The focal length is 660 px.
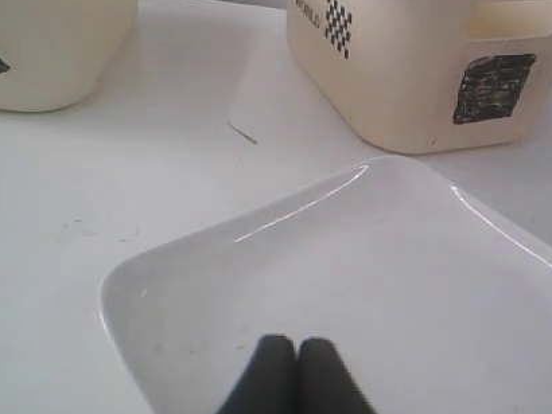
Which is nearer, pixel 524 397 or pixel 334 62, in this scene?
pixel 524 397

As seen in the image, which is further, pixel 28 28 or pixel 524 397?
pixel 28 28

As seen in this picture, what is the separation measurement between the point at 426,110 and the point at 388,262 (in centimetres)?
13.2

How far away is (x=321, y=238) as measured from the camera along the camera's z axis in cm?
41.8

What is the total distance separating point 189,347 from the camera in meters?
0.342

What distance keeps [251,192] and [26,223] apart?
0.472ft

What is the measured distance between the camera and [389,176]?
474 millimetres

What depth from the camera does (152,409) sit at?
1.016 ft

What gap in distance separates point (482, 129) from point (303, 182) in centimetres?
14.8

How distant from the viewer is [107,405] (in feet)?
1.026

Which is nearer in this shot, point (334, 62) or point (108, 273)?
point (108, 273)

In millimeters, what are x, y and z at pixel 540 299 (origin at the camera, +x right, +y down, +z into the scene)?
(153, 53, 382)

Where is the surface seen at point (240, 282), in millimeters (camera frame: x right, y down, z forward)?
(-20, 44, 382)

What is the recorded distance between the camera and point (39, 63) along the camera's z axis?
1.631ft

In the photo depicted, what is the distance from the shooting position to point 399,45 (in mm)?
443

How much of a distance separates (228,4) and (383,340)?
51.3 centimetres

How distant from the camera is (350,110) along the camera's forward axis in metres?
0.524

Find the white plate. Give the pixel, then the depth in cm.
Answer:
[473, 313], 36.9 cm
